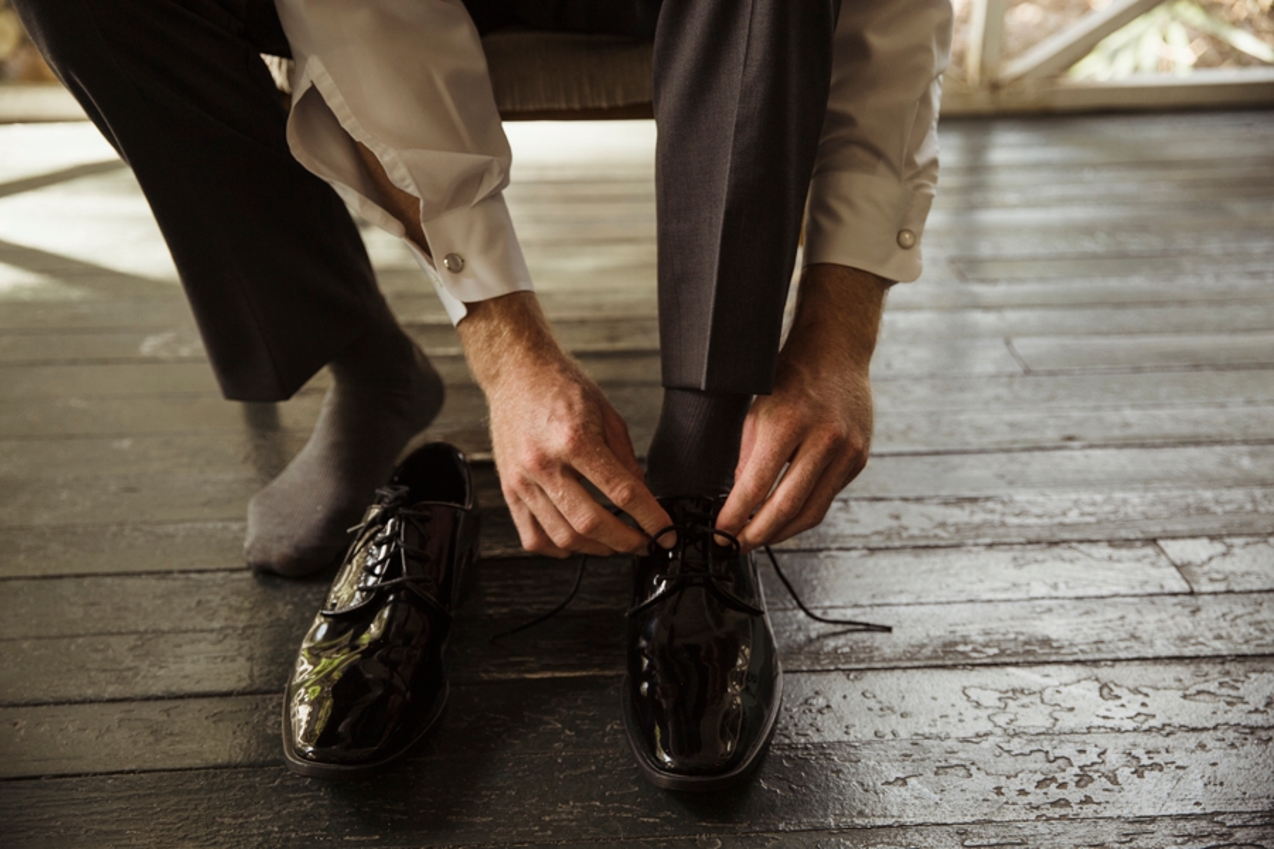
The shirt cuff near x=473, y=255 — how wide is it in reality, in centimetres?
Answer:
7.7 centimetres
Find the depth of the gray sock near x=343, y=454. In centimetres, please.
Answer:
97.7 centimetres
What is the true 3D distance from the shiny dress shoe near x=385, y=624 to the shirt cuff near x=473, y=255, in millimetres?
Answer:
247 millimetres
